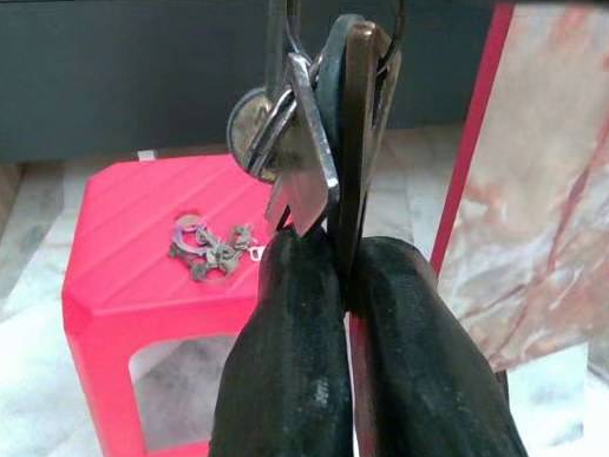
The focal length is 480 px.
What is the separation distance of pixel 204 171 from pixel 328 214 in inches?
24.43

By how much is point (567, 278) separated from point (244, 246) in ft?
1.340

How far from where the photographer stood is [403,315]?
67 millimetres

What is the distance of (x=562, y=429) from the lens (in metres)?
0.913

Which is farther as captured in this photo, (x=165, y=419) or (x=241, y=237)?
(x=165, y=419)

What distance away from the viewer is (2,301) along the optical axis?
104.2cm

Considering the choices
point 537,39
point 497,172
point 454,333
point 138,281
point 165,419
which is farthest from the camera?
point 165,419

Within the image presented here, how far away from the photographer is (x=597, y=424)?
0.923m

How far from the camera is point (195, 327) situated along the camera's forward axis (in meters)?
0.534

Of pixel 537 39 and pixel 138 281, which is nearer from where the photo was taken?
pixel 537 39

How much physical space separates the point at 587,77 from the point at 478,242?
0.178 metres

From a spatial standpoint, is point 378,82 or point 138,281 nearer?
point 378,82

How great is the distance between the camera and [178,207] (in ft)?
2.054

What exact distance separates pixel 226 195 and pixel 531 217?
1.228 ft

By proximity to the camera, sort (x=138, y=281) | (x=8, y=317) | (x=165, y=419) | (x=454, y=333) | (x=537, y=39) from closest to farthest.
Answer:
(x=454, y=333), (x=537, y=39), (x=138, y=281), (x=165, y=419), (x=8, y=317)

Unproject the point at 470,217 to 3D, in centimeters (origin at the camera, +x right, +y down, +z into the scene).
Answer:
(15.7, -1.0, 45.6)

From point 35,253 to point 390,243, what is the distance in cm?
126.2

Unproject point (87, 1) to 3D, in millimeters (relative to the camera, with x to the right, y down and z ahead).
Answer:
(-387, -405, 843)

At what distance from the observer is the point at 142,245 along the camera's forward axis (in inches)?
22.52

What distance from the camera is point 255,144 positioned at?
0.100 metres

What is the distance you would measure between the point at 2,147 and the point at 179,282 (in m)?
0.686

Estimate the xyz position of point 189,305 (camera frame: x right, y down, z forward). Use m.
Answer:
(-0.124, 0.082, 0.514)

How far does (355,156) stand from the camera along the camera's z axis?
0.078m
